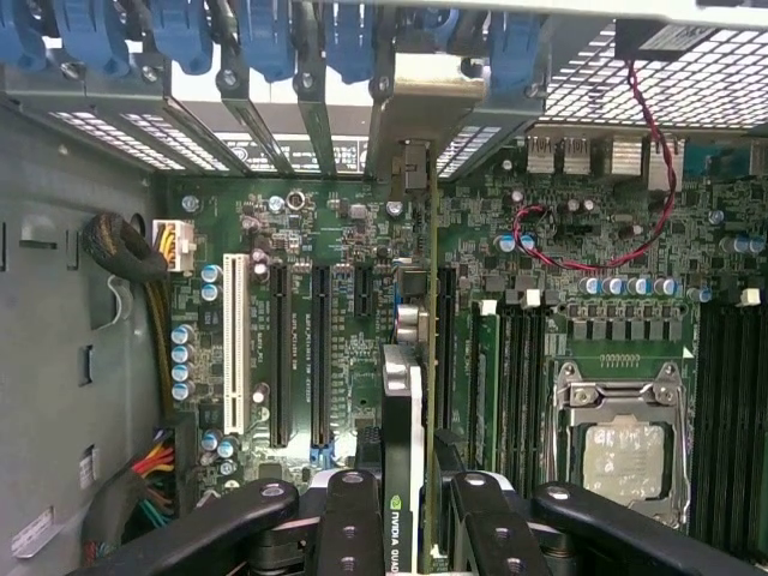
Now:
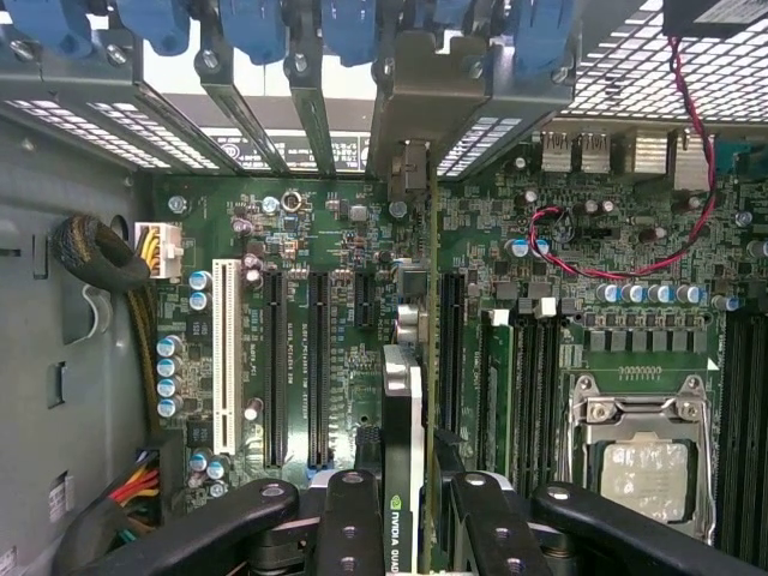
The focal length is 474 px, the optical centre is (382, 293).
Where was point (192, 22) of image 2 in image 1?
[215, 46]
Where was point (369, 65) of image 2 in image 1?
[366, 82]
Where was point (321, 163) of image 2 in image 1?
[323, 166]
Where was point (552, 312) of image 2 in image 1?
[537, 303]
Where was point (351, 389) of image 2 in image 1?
[350, 374]
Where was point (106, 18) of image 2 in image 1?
[140, 43]
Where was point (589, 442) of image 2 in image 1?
[572, 424]
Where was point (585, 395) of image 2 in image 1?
[568, 381]
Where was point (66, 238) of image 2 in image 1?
[95, 233]
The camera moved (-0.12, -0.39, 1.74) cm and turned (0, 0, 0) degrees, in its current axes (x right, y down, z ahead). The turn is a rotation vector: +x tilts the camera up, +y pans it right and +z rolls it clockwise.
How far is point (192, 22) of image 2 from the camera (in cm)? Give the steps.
Match in image 1: (215, 46)
Lens distortion: small
Corrected for the turn = (215, 46) rotated by (0, 0, 0) degrees = (215, 46)
Disparity in y = 46 - 22 = 24 px
Pixels from centre = 46 - 293 = -247 px
Depth = (focal length * move down - pixels from centre * move ahead) / disparity = (474 * (-0.39) - (-247) * 1.74) / 24 = (-184.86 - (-429.78)) / 24 = 244.92 / 24 = 10.2 cm
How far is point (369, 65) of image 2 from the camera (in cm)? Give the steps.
Match in image 1: (366, 82)
Lens distortion: small
Corrected for the turn = (366, 82) rotated by (0, 0, 0) degrees = (366, 82)
Disparity in y = 82 - 65 = 17 px
Pixels from centre = 82 - 293 = -211 px
Depth = (focal length * move down - pixels from centre * move ahead) / disparity = (474 * (-0.39) - (-211) * 1.74) / 17 = (-184.86 - (-367.14)) / 17 = 182.28 / 17 = 10.7 cm
